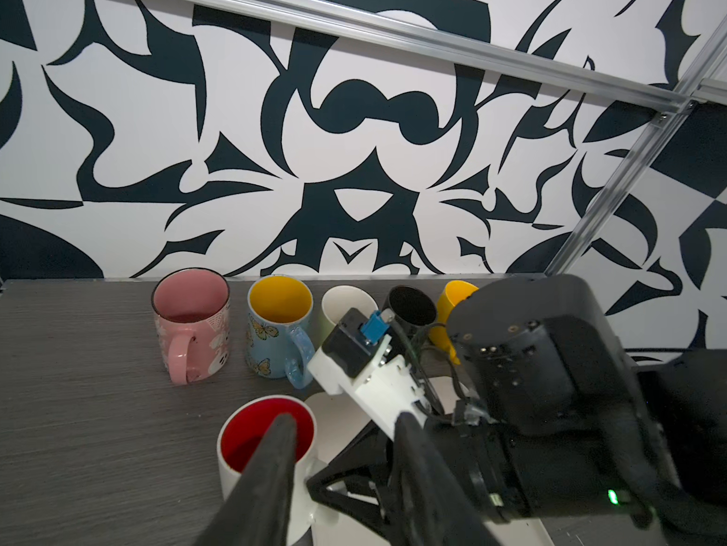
end effector tip to the white mug at (247, 424) distance - 22.9 centimeters
the pink mug at (191, 295) lateral side - left
fingertips to the black mug at (409, 303) along approach axis - 37.0 centimeters
